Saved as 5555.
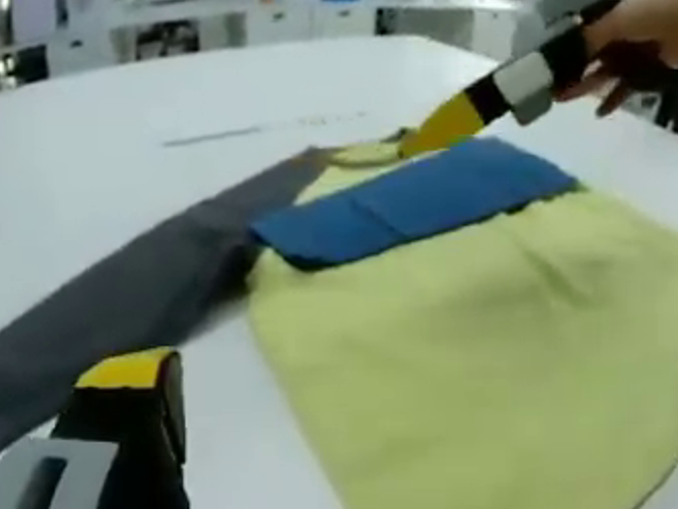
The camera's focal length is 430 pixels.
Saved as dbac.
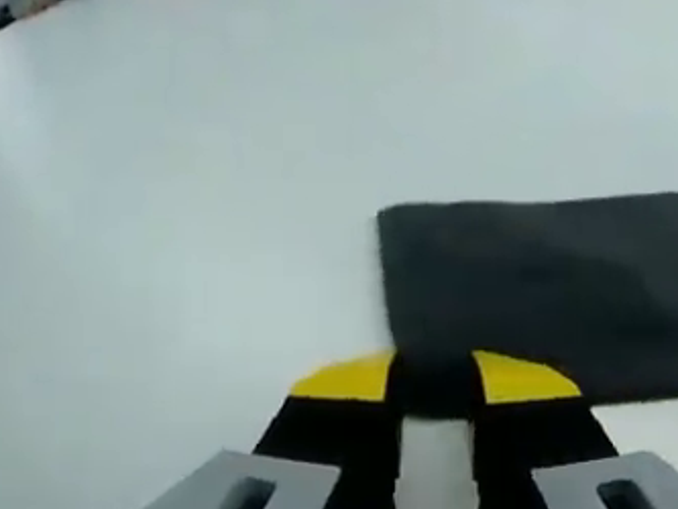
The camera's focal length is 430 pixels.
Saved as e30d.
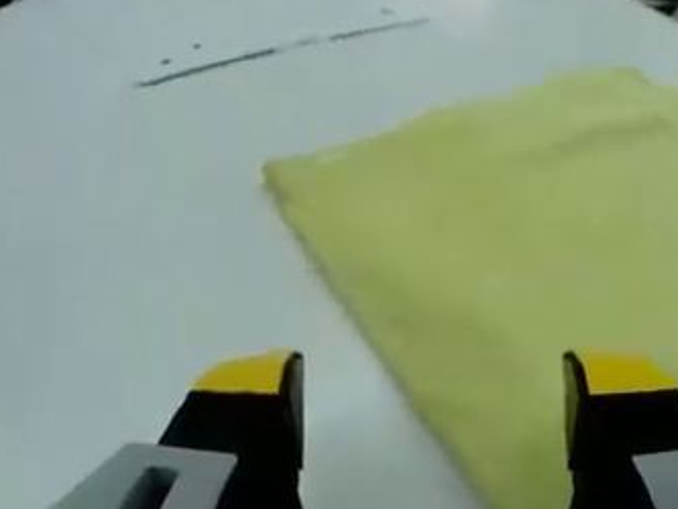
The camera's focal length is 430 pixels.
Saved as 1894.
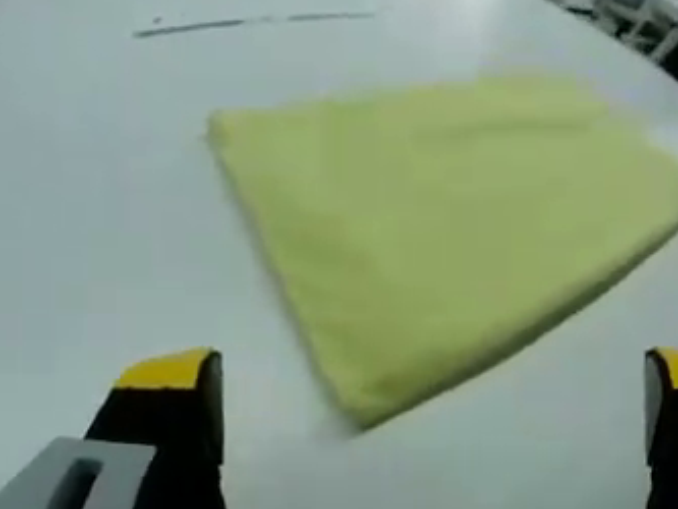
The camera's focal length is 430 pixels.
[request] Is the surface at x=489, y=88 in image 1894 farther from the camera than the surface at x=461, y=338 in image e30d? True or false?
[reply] True
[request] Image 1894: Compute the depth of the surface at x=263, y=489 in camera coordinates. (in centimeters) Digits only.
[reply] 15.2
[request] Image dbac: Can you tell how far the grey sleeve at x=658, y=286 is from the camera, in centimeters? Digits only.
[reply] 13.2
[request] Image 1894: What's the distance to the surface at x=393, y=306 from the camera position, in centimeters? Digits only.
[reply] 21.1
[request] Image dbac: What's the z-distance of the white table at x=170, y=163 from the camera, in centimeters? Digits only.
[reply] 23.9
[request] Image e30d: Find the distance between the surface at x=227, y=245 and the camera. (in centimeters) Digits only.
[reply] 21.4
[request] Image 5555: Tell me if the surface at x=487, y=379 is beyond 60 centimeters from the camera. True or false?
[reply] False
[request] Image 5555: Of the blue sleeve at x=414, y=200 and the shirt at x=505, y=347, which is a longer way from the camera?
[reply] blue sleeve
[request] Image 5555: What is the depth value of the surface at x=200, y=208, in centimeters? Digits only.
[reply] 38.9
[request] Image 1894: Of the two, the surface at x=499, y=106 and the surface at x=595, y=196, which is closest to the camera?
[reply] surface at x=595, y=196
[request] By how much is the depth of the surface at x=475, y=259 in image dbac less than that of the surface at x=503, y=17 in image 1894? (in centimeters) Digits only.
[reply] 39.1
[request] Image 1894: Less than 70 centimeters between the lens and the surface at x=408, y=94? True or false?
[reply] True
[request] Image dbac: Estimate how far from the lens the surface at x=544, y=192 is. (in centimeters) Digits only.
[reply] 18.4
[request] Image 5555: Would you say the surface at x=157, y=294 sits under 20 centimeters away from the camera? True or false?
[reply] False
